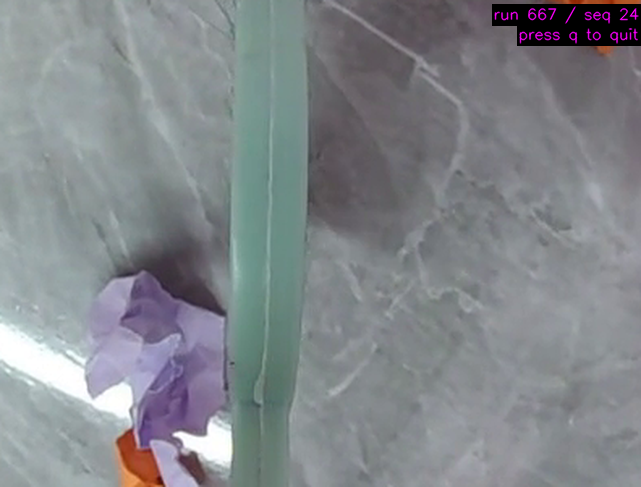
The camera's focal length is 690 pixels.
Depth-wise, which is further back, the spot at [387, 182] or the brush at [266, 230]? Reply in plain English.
The spot at [387, 182], by depth.
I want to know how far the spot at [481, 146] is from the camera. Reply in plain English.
245 mm or so.
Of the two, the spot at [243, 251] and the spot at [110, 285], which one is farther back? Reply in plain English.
The spot at [110, 285] is the more distant one.
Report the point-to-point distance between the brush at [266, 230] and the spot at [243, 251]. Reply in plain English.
Straight line: 4 mm.
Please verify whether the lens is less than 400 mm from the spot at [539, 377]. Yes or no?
Yes.
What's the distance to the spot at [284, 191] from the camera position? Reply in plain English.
About 84 mm.
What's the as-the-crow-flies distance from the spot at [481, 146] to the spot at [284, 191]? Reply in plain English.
approx 175 mm
